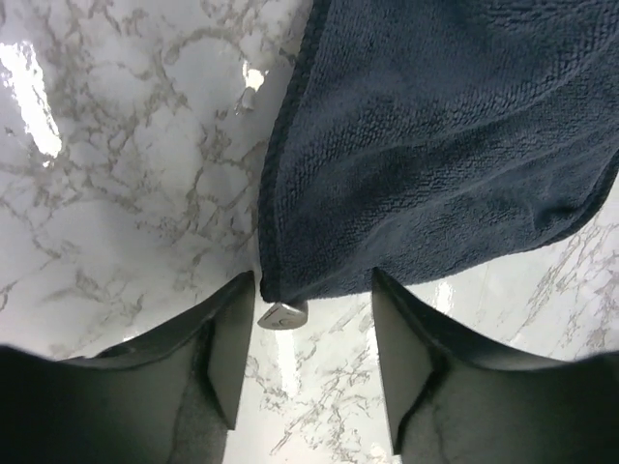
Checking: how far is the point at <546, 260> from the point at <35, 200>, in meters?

About 0.268 m.

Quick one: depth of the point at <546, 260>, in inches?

Roughly 9.5 in from the viewpoint.

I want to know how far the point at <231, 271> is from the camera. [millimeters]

147 mm or so.

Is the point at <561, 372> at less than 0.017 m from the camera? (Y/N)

N

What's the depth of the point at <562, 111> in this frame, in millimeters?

The camera is 133 mm from the point at <562, 111>.

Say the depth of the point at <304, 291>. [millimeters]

About 143 mm.

